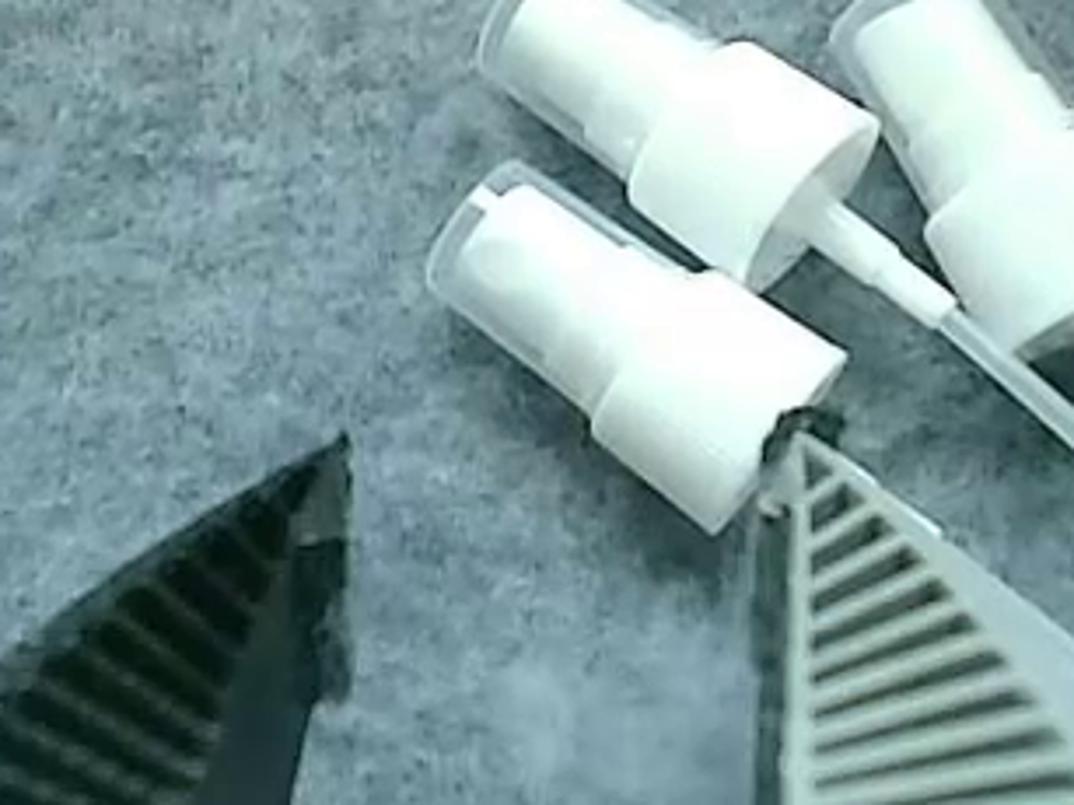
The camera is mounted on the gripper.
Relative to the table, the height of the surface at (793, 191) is 2.3 cm.
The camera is 17.3 cm above the table.
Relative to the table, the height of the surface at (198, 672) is 6.5 cm.
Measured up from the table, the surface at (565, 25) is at 1.5 cm.
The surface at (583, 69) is 1.5 cm above the table.
